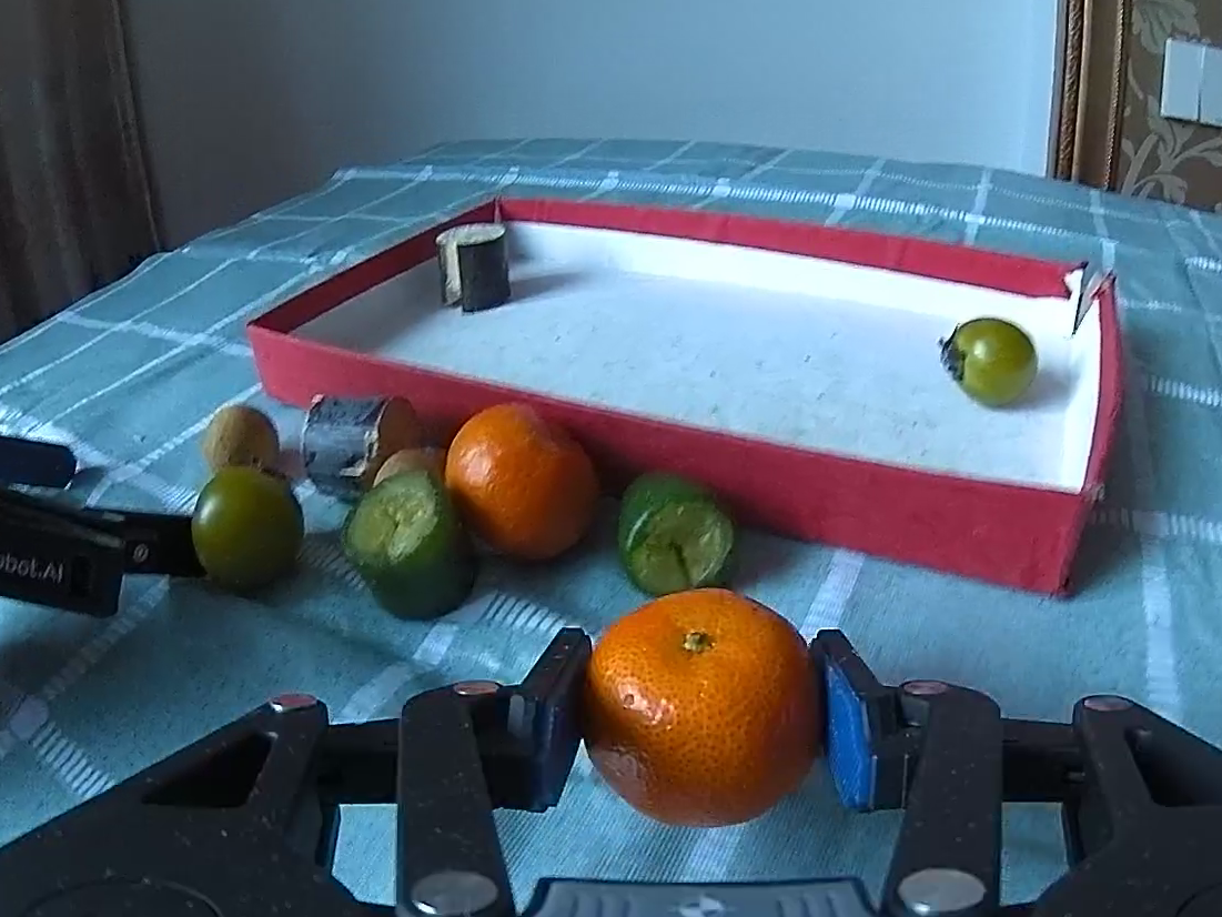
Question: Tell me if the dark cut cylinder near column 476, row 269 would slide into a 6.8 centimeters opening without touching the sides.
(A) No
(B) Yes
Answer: (B)

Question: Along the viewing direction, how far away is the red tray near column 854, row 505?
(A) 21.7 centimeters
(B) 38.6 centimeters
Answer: (A)

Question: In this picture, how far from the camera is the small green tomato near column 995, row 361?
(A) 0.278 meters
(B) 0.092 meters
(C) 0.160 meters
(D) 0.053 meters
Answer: (A)

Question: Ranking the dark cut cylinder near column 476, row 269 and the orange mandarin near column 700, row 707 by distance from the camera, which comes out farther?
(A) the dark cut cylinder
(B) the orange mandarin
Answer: (A)

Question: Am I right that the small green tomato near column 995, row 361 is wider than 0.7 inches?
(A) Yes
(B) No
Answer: (A)

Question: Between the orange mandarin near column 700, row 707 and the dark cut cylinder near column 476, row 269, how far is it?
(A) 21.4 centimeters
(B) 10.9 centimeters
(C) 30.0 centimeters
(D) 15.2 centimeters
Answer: (C)

